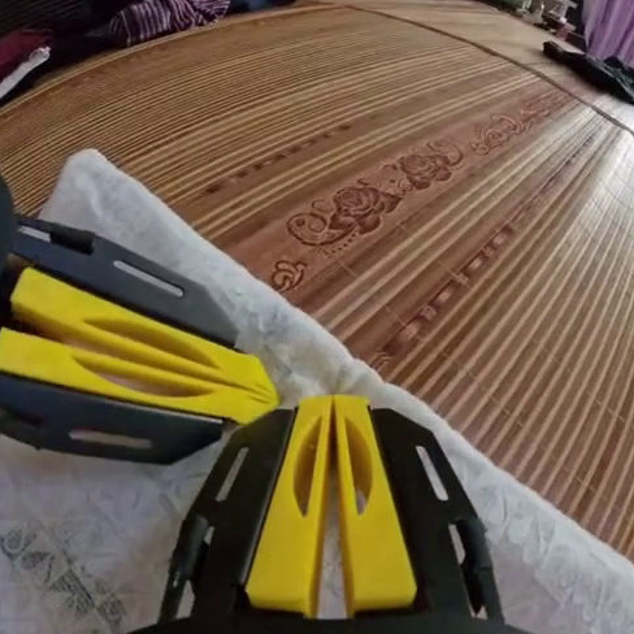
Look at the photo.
I'd like the distance from the camera to the spot at (303, 261). Use a full sentence. -> The distance between the camera and the spot at (303, 261) comes out to 36.1 cm.
Work out how far the spot at (422, 155) is from the spot at (473, 221). Answer in a sentence. -> The direct distance between the spot at (422, 155) and the spot at (473, 221) works out to 14.3 cm.
Give the 3D distance separating the spot at (585, 626) and the spot at (303, 261). Answer in a sentence. -> The distance from the spot at (585, 626) to the spot at (303, 261) is 38.5 cm.
How far off is the spot at (473, 221) from whoever took this picture? Use a full sentence. -> The distance between the camera and the spot at (473, 221) comes out to 41.1 cm.
What's the range from the camera to the spot at (55, 498)? Answer in a sentence. -> The spot at (55, 498) has a depth from the camera of 19.8 cm.
Can you tell if the spot at (496, 530) is more than 10 cm away from the camera? -> Yes.
How far away from the viewer does the spot at (585, 626) sit? Answer in a sentence. -> The distance between the lens and the spot at (585, 626) is 14.4 cm.
